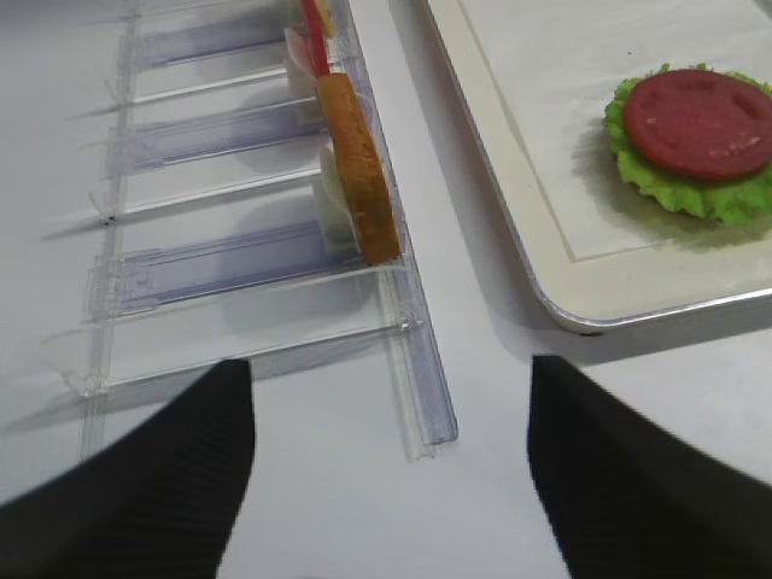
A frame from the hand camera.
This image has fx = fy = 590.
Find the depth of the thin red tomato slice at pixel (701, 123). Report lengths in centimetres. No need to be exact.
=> The distance from the camera to the thin red tomato slice at pixel (701, 123) is 33 cm.
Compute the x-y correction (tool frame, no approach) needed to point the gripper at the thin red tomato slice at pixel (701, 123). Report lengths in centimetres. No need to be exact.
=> Along its own axes, the gripper should go toward the thin red tomato slice at pixel (701, 123) by 18 cm right and 2 cm up.
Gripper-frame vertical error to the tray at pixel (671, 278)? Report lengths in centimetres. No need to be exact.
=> The TCP, moving up or down in the tool frame to center on the tray at pixel (671, 278), needs to go 5 cm down.
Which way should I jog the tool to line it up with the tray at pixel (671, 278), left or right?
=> The side of the gripper that the tray at pixel (671, 278) is on is the right.
